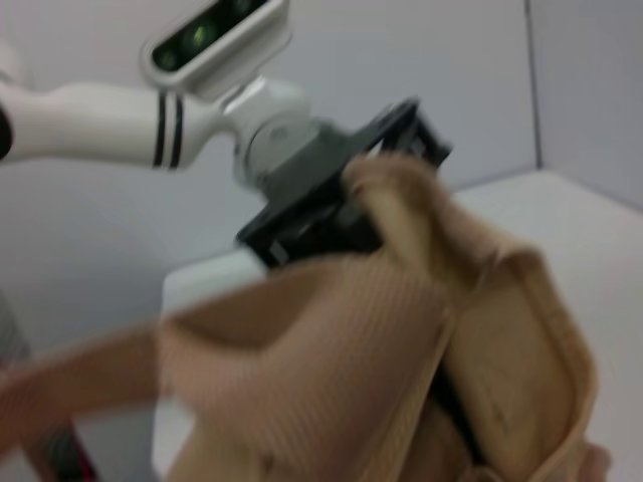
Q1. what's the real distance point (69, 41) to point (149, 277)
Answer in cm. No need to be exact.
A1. Looks like 32cm.

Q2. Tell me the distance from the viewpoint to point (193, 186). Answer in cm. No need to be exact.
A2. I'd estimate 83cm.

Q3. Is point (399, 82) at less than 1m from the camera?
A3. Yep

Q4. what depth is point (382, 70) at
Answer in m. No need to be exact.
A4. I'd estimate 0.83m.

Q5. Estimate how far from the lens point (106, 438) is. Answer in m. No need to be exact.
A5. I'd estimate 0.91m.

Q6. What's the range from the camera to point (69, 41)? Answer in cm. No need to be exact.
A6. Depth: 74cm.

